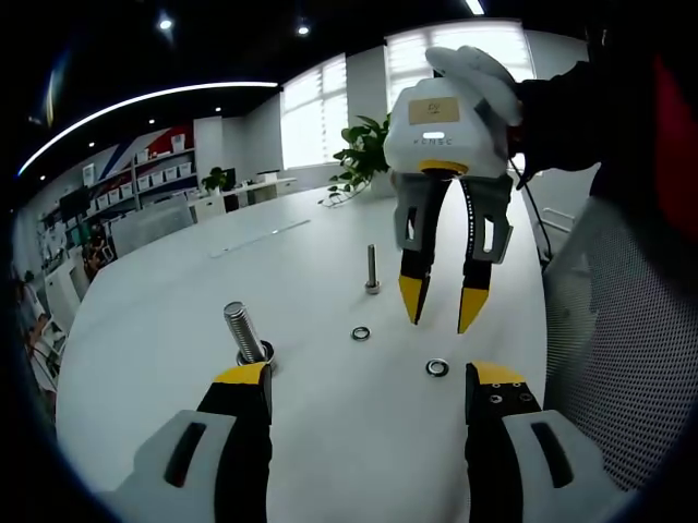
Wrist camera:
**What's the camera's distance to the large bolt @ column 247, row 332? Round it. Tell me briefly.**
Somewhere near 15 centimeters.

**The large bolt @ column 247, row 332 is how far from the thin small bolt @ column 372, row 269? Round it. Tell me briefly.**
approx 16 centimeters

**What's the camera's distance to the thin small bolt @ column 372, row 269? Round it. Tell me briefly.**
It's about 27 centimeters away.

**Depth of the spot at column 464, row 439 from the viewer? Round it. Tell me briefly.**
It's about 11 centimeters away.

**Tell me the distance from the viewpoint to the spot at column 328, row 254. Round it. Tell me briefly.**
It's 41 centimeters away.

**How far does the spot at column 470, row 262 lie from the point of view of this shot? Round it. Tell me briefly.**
Around 16 centimeters.

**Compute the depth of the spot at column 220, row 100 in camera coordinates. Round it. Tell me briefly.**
341 centimeters or so.

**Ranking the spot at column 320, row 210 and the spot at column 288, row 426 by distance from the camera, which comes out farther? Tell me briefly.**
The spot at column 320, row 210 is farther.

